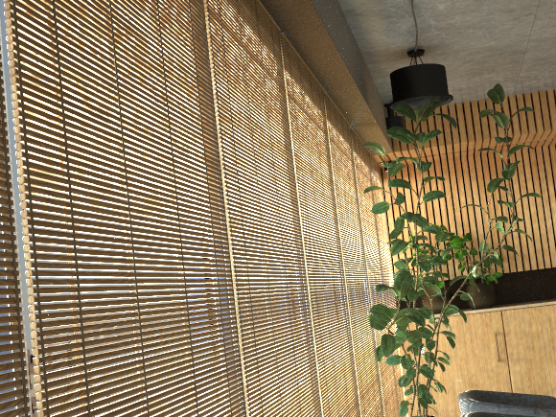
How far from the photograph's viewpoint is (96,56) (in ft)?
6.88

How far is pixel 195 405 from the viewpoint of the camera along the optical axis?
8.08 feet

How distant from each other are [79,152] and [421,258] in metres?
6.78

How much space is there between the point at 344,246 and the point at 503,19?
205 centimetres

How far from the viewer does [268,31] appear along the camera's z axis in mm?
4310

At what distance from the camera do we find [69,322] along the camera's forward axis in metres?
1.77

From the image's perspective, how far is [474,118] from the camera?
351 inches

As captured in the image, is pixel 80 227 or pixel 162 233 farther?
pixel 162 233

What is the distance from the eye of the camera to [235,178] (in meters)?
3.26

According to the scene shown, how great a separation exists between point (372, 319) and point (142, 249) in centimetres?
503

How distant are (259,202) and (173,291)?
4.05ft

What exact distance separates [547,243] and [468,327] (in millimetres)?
1579

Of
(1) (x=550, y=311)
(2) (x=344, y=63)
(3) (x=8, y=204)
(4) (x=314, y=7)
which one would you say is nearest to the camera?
(3) (x=8, y=204)

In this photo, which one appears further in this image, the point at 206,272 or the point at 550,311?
the point at 550,311

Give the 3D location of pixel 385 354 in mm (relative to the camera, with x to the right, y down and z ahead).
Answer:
(882, 1191, 6898)

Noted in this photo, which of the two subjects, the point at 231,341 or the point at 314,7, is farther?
the point at 314,7

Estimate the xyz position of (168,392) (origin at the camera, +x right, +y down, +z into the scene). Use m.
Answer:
(-0.29, 0.49, 2.27)

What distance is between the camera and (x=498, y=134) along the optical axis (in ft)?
29.0

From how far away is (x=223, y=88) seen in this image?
3267 millimetres

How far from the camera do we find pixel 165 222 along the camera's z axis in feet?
7.94

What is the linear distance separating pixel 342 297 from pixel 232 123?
2583 mm

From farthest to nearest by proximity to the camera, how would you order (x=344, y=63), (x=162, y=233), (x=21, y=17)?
(x=344, y=63)
(x=162, y=233)
(x=21, y=17)

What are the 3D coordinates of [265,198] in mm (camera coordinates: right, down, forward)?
(-55, -42, 3720)
